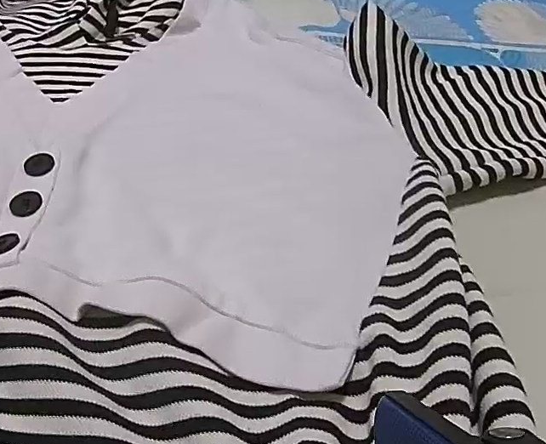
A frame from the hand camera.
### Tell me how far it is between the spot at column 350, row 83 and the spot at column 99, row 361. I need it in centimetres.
about 29.1 cm

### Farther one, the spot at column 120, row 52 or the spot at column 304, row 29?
the spot at column 304, row 29

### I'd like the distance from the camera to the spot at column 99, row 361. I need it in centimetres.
about 26.7 cm

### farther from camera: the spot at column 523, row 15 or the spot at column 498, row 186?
the spot at column 523, row 15

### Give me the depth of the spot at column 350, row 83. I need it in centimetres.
about 46.6 cm

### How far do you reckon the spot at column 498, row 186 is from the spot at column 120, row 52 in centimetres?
about 31.9 cm

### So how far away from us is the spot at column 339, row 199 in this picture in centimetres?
about 36.5 cm

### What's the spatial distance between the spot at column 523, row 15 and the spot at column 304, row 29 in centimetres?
about 30.6 cm

